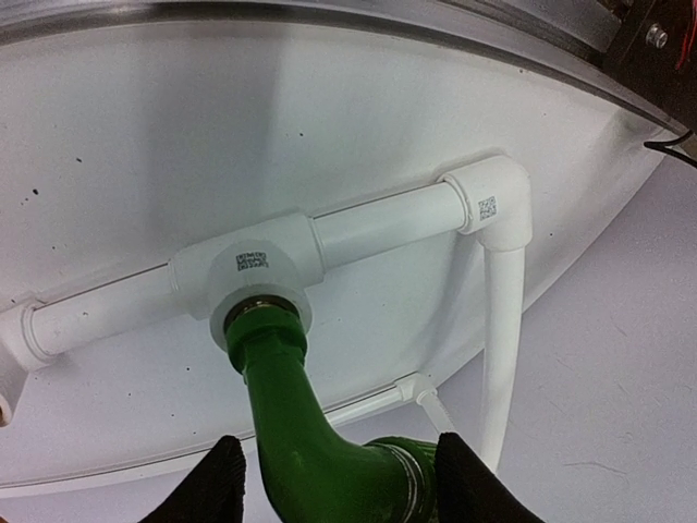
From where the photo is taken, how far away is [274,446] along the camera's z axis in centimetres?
8.6

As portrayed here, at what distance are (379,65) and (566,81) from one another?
11.5 cm

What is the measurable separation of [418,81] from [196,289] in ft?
0.407

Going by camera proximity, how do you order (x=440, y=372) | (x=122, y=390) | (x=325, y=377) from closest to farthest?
(x=122, y=390) → (x=325, y=377) → (x=440, y=372)

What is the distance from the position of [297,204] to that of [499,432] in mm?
271

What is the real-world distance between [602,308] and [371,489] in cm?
47.1

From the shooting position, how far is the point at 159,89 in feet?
0.339

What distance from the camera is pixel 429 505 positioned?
3.37 inches

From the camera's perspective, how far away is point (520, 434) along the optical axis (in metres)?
0.567

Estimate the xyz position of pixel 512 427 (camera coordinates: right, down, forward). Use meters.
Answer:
(0.309, 0.297, 0.583)

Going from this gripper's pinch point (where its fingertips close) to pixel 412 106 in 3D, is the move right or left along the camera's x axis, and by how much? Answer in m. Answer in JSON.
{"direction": "right", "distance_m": 0.028}

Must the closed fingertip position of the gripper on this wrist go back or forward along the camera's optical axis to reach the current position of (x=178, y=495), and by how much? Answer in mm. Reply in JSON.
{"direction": "back", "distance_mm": 32}

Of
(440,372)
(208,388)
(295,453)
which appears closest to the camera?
(295,453)

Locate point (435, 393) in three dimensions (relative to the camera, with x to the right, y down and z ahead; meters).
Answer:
(0.133, 0.185, 0.496)

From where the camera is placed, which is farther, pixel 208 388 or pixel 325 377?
pixel 325 377

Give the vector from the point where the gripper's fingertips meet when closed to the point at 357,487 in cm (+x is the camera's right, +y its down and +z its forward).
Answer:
(0.2, 0.2, -1.6)

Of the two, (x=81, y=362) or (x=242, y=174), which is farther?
(x=81, y=362)

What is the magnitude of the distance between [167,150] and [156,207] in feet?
0.094

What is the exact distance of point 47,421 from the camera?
0.858 ft

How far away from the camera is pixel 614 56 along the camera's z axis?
13.3 cm

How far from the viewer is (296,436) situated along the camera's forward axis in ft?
0.283

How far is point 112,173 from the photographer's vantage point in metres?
0.120

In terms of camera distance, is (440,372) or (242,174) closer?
(242,174)

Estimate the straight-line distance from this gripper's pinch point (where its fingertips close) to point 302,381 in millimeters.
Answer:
24

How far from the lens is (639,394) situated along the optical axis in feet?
1.174

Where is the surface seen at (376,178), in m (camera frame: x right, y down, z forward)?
(0.017, -0.040, 0.176)

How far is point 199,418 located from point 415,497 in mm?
363
